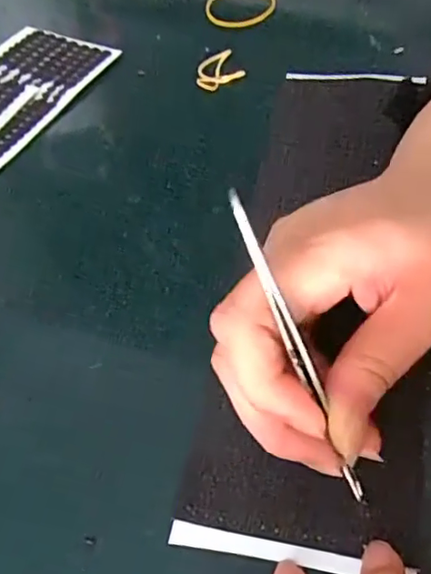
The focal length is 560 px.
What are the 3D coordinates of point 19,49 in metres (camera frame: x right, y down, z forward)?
(-0.129, -0.158, 0.389)

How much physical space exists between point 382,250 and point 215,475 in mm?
104

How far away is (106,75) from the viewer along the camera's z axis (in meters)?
0.371

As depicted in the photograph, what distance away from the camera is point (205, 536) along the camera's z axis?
0.650 ft

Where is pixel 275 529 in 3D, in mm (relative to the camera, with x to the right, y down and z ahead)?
(22, 86, 196)

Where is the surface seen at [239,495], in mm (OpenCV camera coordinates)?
(10, 77, 205)

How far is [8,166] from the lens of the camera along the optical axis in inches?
13.01

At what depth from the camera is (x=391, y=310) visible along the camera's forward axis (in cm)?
18.4

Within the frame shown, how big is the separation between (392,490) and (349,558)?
85 mm

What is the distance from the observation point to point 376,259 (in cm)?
17.7

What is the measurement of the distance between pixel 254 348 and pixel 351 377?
0.035 metres

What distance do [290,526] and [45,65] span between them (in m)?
0.323

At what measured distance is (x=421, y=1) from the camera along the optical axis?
1.378 feet

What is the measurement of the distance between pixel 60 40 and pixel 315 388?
0.325 metres

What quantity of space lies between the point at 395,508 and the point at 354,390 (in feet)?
0.383

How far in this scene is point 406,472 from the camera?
265 millimetres

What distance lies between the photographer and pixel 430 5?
0.421 meters

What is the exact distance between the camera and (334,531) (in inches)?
7.64
